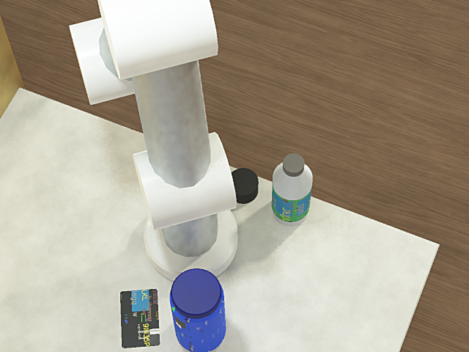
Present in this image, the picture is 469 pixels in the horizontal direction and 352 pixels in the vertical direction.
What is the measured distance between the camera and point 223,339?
60.20 inches

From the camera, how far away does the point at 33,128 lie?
1703 millimetres

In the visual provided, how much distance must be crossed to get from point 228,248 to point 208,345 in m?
0.148

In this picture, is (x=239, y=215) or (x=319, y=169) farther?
(x=319, y=169)

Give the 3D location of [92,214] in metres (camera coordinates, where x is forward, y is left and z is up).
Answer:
(1.632, 0.213, -0.058)

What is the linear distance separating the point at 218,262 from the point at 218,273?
0.026m

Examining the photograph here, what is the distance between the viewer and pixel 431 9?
2598 millimetres

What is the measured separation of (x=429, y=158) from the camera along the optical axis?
241.1 cm

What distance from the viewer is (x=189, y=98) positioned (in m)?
1.274

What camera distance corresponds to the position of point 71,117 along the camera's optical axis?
1.711 meters

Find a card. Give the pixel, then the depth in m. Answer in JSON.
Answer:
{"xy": [139, 318], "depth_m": 1.554}

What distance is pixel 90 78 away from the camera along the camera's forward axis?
52.73 inches

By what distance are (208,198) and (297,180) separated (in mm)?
170

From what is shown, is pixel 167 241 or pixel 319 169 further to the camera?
pixel 319 169

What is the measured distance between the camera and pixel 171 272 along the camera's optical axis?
5.093 ft

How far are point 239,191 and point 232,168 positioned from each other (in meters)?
0.063

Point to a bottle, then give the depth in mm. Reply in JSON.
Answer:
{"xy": [292, 191], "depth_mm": 1524}

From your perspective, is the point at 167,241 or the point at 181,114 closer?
the point at 181,114

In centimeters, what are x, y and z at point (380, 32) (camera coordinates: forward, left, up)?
(256.9, -34.5, 33.8)
